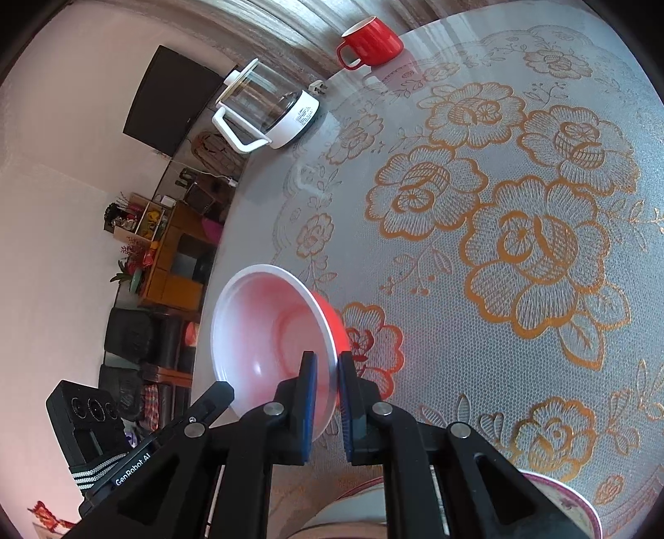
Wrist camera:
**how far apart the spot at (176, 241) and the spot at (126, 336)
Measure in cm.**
116.0

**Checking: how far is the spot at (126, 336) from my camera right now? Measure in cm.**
193.7

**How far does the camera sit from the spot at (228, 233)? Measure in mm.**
480

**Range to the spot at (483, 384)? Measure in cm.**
11.9

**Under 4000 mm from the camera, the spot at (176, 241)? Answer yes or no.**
yes

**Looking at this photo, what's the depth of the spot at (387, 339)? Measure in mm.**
175

